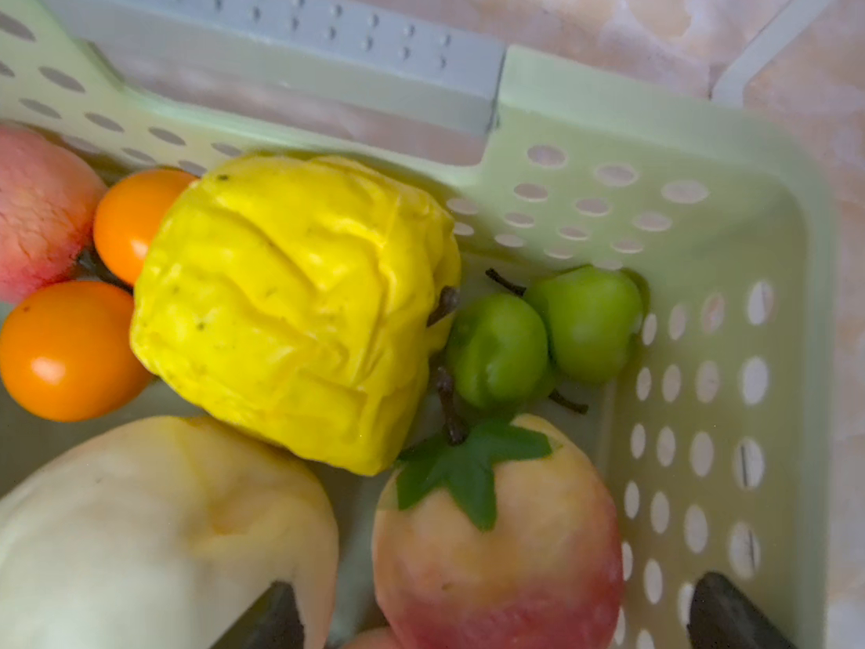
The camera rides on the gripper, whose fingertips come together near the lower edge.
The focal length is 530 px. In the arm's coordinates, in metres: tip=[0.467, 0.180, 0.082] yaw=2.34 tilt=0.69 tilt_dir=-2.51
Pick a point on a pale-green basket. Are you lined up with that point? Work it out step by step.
Pale-green basket: at (660, 112)
Where the gripper would land if it went straight down: (481, 582)
Error right in the image ≈ 0.029 m
Error up in the image ≈ 0.082 m
Image right, in the arm's axes = (cos(yaw), sin(yaw)) = (cos(2.34), sin(2.34)) = (-0.696, 0.718)
Image up, in the arm's axes = (-sin(yaw), cos(yaw)) = (-0.718, -0.696)
Move = error right × image right + error up × image up = 0.029 × (-0.696, 0.718) + 0.082 × (-0.718, -0.696) = (-0.079, -0.036) m
Target = tip + move = (0.467, 0.180) + (-0.079, -0.036) = (0.388, 0.144) m
Length of the move = √((-0.079)² + (-0.036)²) = 0.087 m
Lined up (within 0.02 m)? 0.087 ≥ 0.02, so no
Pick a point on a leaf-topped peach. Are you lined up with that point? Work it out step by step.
Leaf-topped peach: at (497, 543)
Where the gripper would land if it went straight down: (481, 582)
Error right in the image ≈ 0.003 m
Error up in the image ≈ 0.008 m
Image right, in the arm's axes = (cos(yaw), sin(yaw)) = (cos(2.34), sin(2.34)) = (-0.696, 0.718)
Image up, in the arm's axes = (-sin(yaw), cos(yaw)) = (-0.718, -0.696)
Move = error right × image right + error up × image up = 0.003 × (-0.696, 0.718) + 0.008 × (-0.718, -0.696) = (-0.008, -0.003) m
Target = tip + move = (0.467, 0.180) + (-0.008, -0.003) = (0.459, 0.177) m
Length of the move = √((-0.008)² + (-0.003)²) = 0.009 m
Lined up (within 0.02 m)? 0.009 < 0.02, so yes
